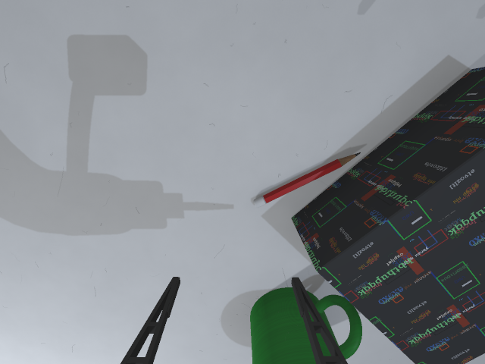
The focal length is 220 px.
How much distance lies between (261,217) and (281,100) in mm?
114

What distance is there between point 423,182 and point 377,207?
0.102 feet

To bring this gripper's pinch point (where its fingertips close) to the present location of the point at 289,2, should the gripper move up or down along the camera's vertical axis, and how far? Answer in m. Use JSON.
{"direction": "up", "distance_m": 0.196}

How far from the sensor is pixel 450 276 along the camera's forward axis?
0.15m

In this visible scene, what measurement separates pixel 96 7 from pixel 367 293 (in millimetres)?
294

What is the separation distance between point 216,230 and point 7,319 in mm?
283

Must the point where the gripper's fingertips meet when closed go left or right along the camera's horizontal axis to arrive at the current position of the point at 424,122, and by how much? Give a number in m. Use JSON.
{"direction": "right", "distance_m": 0.154}

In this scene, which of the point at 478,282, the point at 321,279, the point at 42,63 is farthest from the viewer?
the point at 321,279

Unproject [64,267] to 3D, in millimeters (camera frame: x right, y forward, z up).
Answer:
(-197, 242, -94)

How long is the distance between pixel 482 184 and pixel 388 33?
0.13 metres

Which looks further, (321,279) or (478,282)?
(321,279)

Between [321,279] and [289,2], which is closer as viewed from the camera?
[289,2]

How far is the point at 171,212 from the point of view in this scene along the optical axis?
22.3 centimetres

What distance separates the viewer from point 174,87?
18.5 centimetres

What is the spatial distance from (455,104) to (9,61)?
35.6 cm

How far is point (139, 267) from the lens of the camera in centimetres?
24.3

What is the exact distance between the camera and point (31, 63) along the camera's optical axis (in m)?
0.18

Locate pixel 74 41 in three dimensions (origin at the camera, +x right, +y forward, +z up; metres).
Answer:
(-0.134, 0.173, 0.112)

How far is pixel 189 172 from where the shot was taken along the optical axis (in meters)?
0.21

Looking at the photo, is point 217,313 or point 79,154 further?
point 217,313

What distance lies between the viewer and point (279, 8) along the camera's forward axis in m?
0.17

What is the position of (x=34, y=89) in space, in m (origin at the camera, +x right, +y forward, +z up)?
(-0.175, 0.184, 0.078)

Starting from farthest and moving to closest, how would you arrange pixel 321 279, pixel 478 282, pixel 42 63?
pixel 321 279 > pixel 42 63 > pixel 478 282

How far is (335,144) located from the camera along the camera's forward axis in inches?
8.00

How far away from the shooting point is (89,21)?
169mm

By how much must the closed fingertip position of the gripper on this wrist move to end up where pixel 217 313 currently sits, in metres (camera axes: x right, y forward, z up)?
(-0.027, 0.136, -0.101)

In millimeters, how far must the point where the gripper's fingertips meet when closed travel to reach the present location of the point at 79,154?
184
